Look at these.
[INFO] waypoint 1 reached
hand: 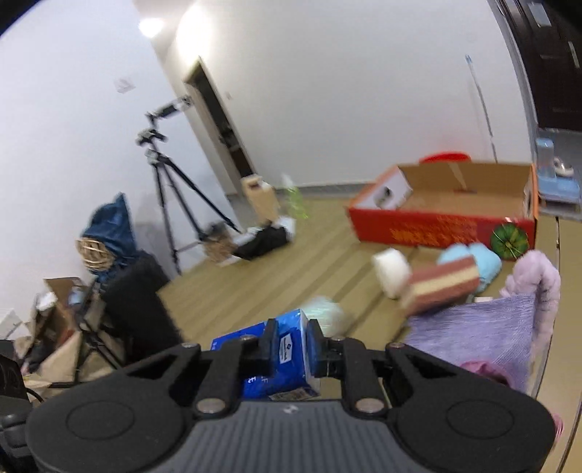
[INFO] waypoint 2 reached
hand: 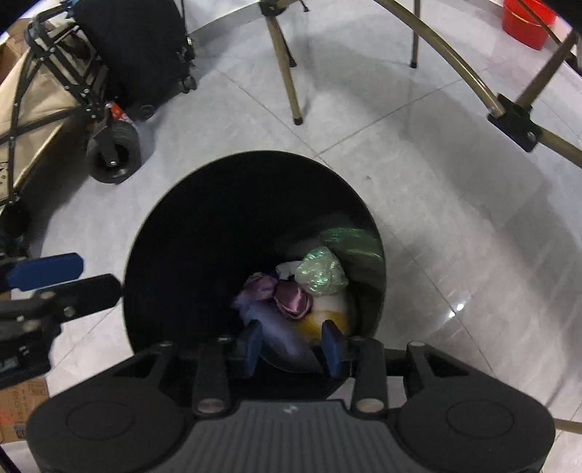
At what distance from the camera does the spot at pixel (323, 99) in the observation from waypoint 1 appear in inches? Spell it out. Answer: seventy inches
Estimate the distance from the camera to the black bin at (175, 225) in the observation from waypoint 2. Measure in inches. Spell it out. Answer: ten inches
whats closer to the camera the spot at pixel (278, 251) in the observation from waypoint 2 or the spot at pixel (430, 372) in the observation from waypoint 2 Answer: the spot at pixel (430, 372) in the observation from waypoint 2
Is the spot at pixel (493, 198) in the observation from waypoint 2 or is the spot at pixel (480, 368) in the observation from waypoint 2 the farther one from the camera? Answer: the spot at pixel (493, 198) in the observation from waypoint 2
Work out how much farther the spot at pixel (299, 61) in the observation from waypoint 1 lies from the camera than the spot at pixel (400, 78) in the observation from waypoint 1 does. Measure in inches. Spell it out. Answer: sixteen inches
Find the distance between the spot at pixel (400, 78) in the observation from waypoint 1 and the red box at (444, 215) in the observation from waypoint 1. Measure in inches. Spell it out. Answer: fifty-seven inches
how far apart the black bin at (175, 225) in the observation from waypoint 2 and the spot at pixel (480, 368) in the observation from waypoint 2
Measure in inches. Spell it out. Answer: twenty inches
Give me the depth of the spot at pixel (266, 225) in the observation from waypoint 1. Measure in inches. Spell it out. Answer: twenty-six inches
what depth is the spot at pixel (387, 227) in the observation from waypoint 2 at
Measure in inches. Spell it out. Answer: eighteen inches
